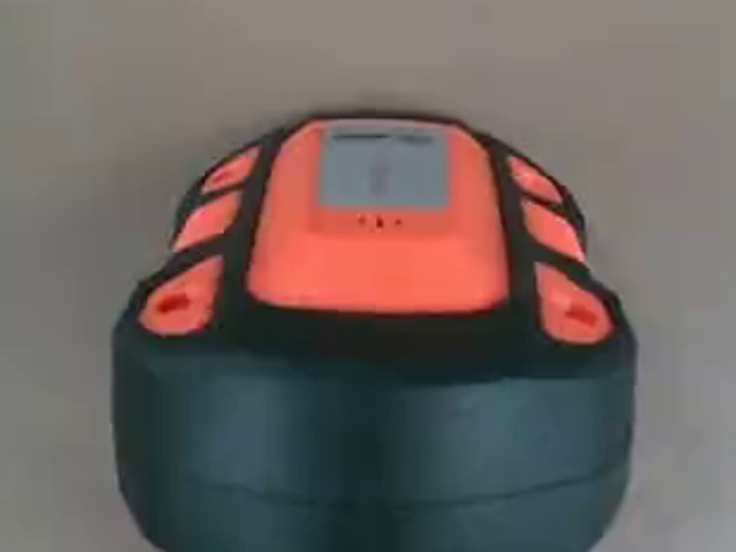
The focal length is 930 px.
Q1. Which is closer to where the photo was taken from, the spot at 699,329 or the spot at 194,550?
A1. The spot at 194,550.

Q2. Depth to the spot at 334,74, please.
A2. 7.3 inches.

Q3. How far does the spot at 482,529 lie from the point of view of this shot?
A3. 4.0 inches.

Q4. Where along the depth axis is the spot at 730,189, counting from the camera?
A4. 7.3 inches.

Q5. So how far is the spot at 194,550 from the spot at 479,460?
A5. 1.4 inches.

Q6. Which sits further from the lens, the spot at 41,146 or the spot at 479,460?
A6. The spot at 41,146.

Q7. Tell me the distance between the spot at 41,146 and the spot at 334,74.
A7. 2.4 inches.

